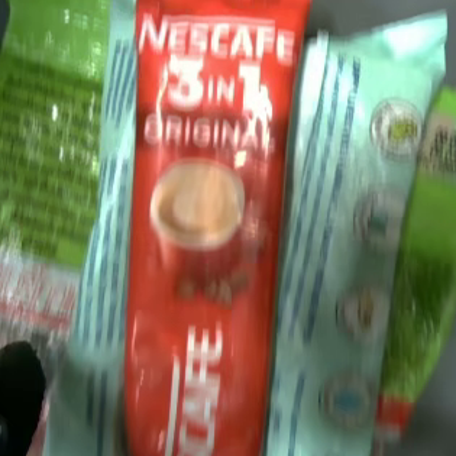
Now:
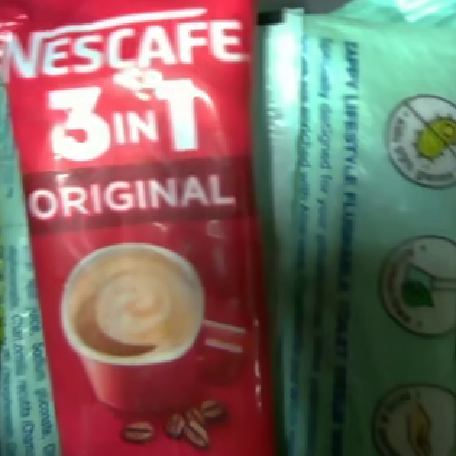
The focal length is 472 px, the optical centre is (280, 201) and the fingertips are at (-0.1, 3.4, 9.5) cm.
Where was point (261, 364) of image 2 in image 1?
[271, 257]
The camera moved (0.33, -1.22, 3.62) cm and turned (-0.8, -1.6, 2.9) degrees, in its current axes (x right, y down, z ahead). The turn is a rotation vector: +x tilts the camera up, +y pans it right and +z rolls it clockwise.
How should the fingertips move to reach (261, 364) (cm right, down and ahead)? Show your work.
Match in image 1: (271, 257)
Lens distortion: small
Without the rotation = (271, 257) rotated by (0.8, 1.6, -2.9) degrees = (287, 250)
Disparity in y = 250 - 364 = -114 px
Pixels from centre = 250 - 201 = 49 px
Depth = (focal length * move down - pixels from centre * move ahead) / disparity = (472 * (-1.22) - 49 * 3.62) / (-114) = (-575.84 - 177.38) / (-114) = -753.22 / (-114) = 6.6 cm
Right of the camera = (x - centre x) * depth / focal length = (261 - 280) * 6.6 / 472 = -0.3 cm
Down from the camera = (y - centre y) * depth / focal length = (364 - 201) * 6.6 / 472 = 2.3 cm
Offset = (right, down, depth) - fingertips = (-0.3, 2.3, 6.6) - (-0.1, 3.4, 9.5) = (-0.2, -1.1, -2.9) cm
Would closing now pinch that exact spot? no
